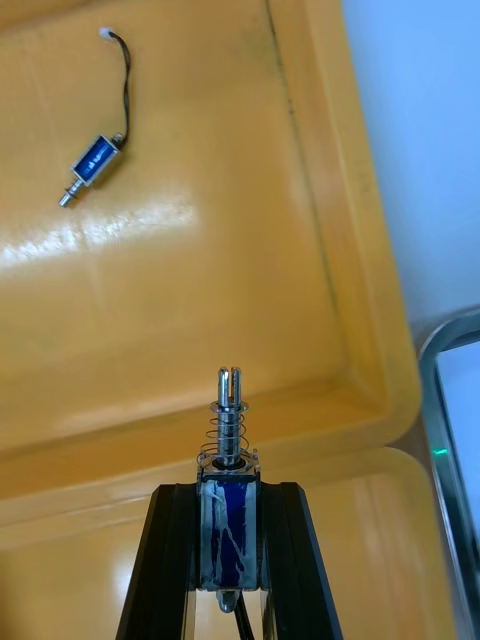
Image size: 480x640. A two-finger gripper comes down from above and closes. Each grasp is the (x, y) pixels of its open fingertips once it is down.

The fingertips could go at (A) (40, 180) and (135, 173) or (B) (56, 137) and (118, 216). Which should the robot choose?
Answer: B

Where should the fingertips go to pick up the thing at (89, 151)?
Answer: [[79, 143], [121, 185]]

